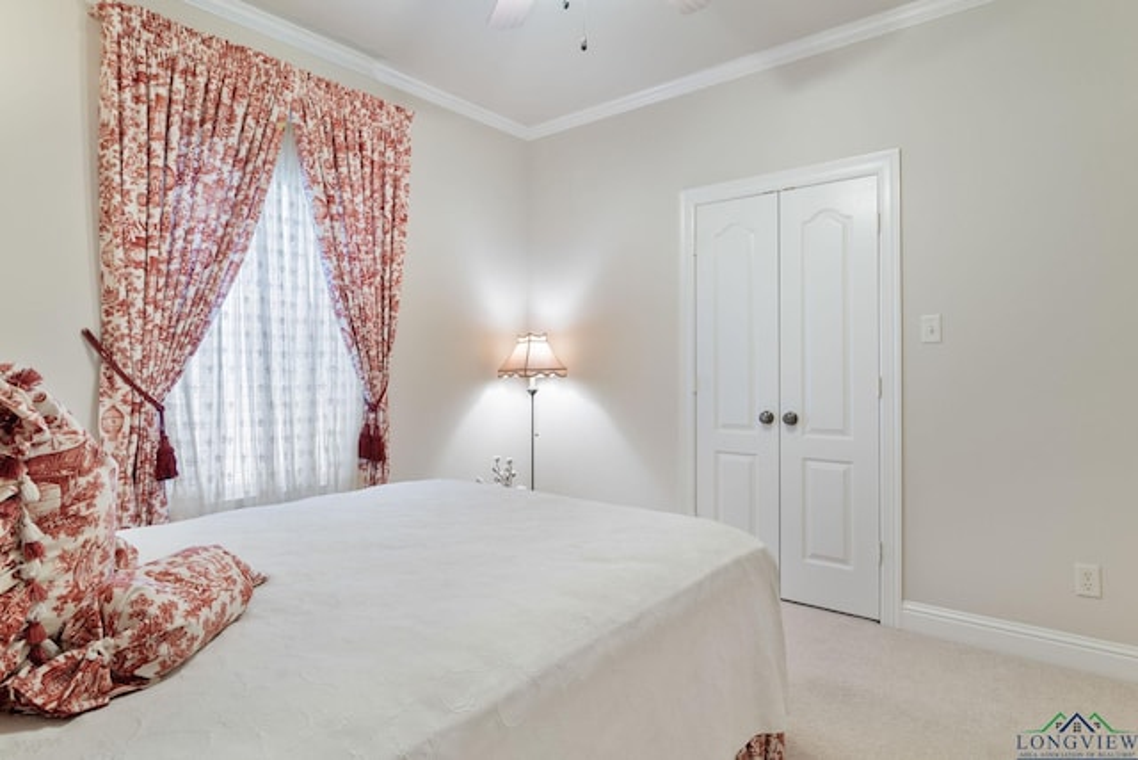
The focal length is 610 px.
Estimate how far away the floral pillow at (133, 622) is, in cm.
94.5
